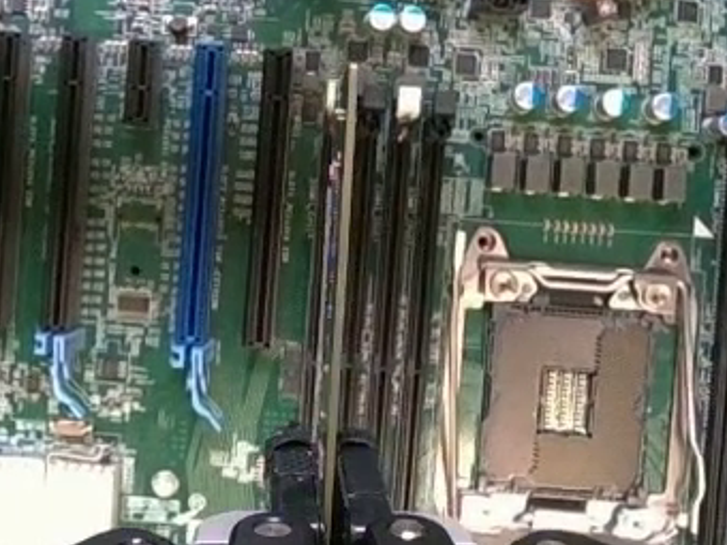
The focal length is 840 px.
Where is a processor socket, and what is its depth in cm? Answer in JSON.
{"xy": [565, 400], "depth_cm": 25.7}
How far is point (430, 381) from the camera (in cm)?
25.8
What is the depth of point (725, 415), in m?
0.25
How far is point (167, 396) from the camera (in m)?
0.26
